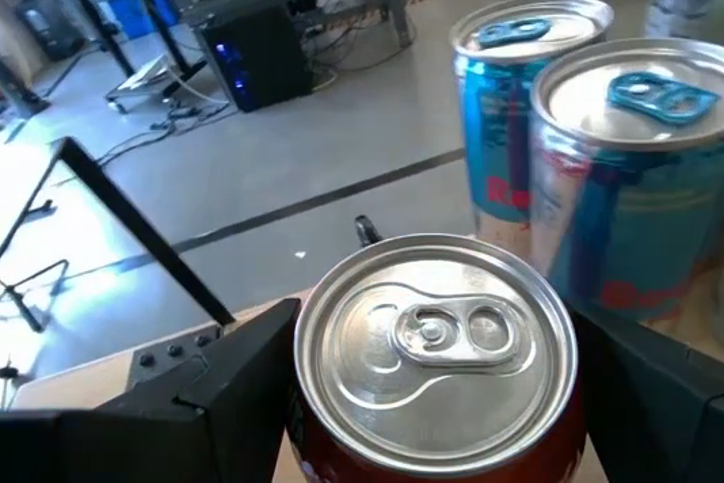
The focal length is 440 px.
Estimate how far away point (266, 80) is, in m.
2.581
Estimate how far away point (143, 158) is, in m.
2.562
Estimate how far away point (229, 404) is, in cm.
6.9
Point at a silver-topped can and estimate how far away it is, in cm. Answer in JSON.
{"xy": [650, 103], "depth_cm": 10.5}
